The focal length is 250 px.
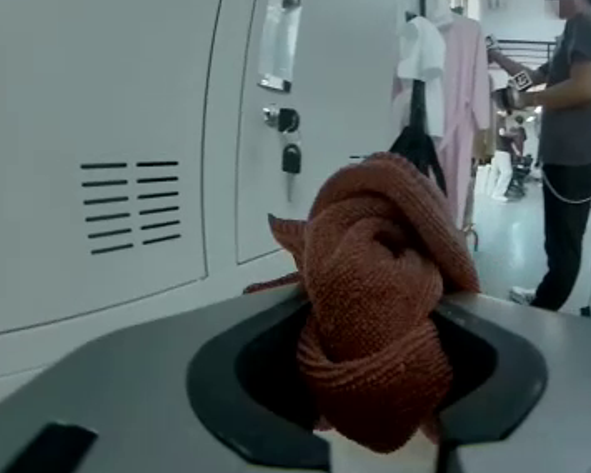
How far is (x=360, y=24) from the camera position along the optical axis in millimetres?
247

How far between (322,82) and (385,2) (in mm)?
217

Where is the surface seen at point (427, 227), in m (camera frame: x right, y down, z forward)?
(0.049, -0.002, 0.088)

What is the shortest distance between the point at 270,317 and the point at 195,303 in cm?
16.2

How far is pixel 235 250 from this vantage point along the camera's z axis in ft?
0.794

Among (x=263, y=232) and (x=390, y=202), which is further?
(x=263, y=232)

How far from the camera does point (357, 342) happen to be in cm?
8.7

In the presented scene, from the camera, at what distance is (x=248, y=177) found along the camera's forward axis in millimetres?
226

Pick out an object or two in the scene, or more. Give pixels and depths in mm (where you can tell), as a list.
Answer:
- locker doors (35, 72)
- person (578, 132)
- rust-red cloth (378, 297): 84 mm

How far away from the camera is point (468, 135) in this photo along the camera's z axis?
30.08 inches

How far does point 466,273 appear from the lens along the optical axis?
3.54 inches

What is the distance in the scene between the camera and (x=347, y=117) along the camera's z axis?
29.3 cm

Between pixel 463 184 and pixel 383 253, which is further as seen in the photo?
pixel 463 184

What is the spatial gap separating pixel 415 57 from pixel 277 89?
0.804 m

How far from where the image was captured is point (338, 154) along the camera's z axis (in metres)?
0.305

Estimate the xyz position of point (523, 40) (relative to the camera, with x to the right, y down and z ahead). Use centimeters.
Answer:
(457.9, -378.3, 270.0)

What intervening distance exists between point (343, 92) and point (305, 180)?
124 millimetres

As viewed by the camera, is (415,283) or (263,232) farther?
(263,232)
